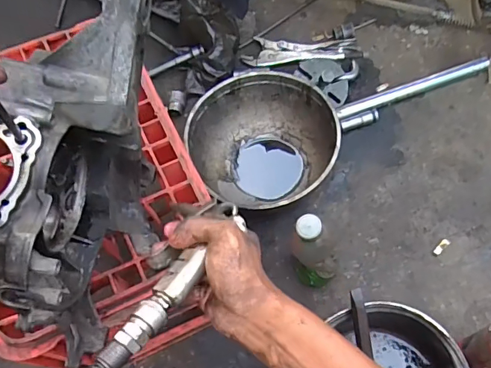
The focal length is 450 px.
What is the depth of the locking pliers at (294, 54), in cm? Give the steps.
Edges: (241, 55), (362, 55)
Physical size parallel to the image plane ≈ 23.9 cm
Size in the image = 362 − 241 = 121 px
Distance from the camera = focal length × physical size ÷ size in the image = 450 × 23.9 ÷ 121 = 88.9 cm
